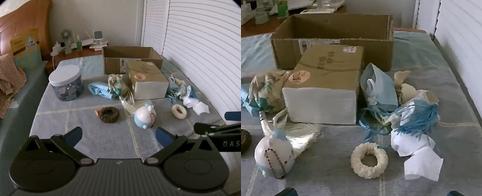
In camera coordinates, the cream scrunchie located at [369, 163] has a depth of 10 inches.
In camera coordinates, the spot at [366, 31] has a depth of 20 inches.
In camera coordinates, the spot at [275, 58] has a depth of 16 inches.
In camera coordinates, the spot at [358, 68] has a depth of 13 inches.
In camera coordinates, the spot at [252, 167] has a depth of 10 inches.
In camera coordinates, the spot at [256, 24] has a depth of 34 inches.
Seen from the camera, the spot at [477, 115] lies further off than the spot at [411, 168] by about 5 inches.
